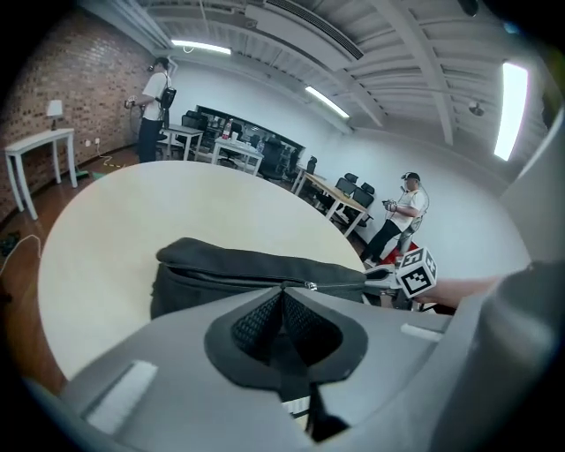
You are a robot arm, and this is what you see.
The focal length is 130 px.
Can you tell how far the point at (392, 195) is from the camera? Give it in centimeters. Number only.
234.7

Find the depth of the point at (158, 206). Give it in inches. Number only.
10.9

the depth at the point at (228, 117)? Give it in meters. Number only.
3.048

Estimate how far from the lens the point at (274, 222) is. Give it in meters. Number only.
0.452

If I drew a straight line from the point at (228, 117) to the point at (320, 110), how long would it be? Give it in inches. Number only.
101.4

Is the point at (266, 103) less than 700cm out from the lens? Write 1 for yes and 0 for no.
1

